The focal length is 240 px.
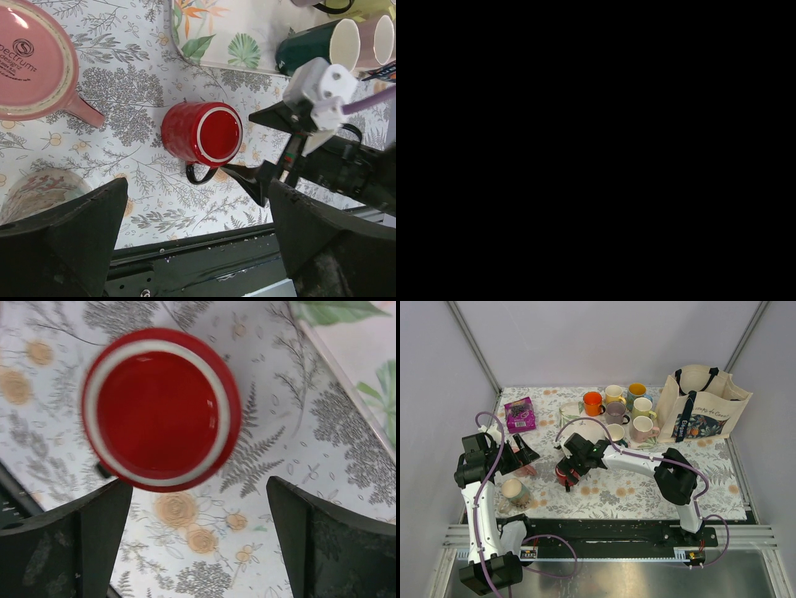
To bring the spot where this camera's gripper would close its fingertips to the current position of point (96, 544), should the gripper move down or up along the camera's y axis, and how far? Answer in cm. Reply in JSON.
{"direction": "down", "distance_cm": 2.0}

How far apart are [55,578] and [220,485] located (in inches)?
6.06

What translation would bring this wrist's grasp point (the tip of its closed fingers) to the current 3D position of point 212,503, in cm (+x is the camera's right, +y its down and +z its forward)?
(1.3, 2.7, 7.1)

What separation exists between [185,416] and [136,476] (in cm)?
4.0

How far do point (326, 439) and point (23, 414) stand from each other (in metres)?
0.260

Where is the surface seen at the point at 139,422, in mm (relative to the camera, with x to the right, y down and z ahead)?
(-30, -15, 121)

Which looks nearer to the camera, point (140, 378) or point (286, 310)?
point (140, 378)

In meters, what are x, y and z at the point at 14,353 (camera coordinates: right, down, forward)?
(-0.152, -0.081, 0.197)

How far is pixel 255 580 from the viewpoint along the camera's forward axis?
9.47 inches

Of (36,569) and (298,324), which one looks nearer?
(36,569)

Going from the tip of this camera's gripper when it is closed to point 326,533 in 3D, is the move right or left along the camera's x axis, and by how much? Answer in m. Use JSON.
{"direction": "right", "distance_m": 0.044}

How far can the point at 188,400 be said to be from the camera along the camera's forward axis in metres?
0.116

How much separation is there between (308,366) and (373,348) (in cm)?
4.4

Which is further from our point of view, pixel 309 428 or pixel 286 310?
pixel 309 428

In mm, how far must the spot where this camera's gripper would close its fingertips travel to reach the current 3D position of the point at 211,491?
71

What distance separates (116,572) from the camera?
0.828 ft

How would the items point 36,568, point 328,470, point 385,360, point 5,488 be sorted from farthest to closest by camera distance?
point 5,488 > point 328,470 > point 385,360 > point 36,568

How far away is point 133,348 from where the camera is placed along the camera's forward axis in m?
0.106

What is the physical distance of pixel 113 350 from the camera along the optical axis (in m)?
0.108

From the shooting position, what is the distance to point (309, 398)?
0.188 meters

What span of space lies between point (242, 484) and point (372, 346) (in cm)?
14.0

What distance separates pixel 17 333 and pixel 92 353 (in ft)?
0.208

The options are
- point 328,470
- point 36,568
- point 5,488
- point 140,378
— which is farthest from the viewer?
point 5,488

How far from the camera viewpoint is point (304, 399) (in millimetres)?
188

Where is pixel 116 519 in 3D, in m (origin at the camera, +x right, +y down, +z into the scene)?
(-0.043, 0.035, 0.124)

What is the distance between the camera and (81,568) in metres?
0.089

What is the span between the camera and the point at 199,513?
22.4 cm
